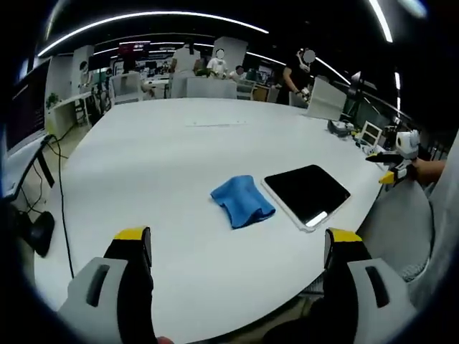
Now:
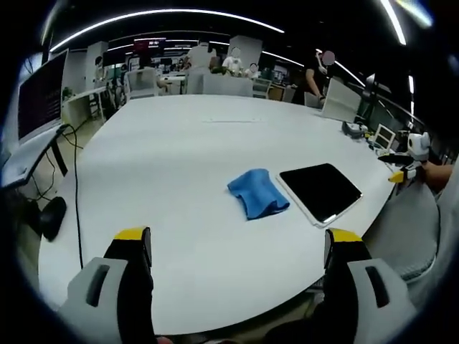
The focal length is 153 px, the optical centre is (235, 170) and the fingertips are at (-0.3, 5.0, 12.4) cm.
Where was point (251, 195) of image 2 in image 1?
[235, 202]
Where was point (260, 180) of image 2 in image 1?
[244, 186]
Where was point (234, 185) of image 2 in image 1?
[218, 193]
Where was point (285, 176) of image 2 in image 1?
[270, 181]
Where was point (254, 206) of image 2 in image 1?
[239, 215]
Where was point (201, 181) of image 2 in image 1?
[184, 190]
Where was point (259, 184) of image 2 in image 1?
[244, 191]
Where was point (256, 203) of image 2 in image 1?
[240, 211]
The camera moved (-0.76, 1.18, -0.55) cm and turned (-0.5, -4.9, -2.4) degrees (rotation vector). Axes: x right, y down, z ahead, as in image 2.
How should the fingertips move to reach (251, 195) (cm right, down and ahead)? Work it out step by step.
Match in image 1: (235, 202)
Lens distortion: small
Without the rotation = (235, 202) rotated by (0.5, 4.9, 2.4) degrees = (247, 201)
Shift in y = 201 − 195 = 6 px, too small to triangulate
Depth by eye ≈ 28.3 cm
Right of the camera = (x − centre x) × depth / focal length = (251 − 235) × 28.3 / 153 = 3.0 cm
Down from the camera = (y − centre y) × depth / focal length = (195 − 170) × 28.3 / 153 = 4.6 cm
Offset = (right, down, depth) − fingertips = (3.0, 4.6, 28.3) − (-0.3, 5.0, 12.4) = (3.3, -0.4, 15.9) cm
Would closing now pinch that exact spot? no
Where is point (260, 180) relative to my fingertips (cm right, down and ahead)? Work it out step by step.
Match in image 1: (244, 186)
Lens distortion: small
Without the rotation = (244, 186) rotated by (0.5, 4.9, 2.4) degrees = (257, 185)
Shift in y = 185 − 180 = 5 px, too small to triangulate
Depth by eye ≈ 29.7 cm
Right of the camera = (x − centre x) × depth / focal length = (260 − 235) × 29.7 / 153 = 4.9 cm
Down from the camera = (y − centre y) × depth / focal length = (180 − 170) × 29.7 / 153 = 1.9 cm
Offset = (right, down, depth) − fingertips = (4.9, 1.9, 29.7) − (-0.3, 5.0, 12.4) = (5.2, -3.1, 17.3) cm
Would closing now pinch that exact spot? no
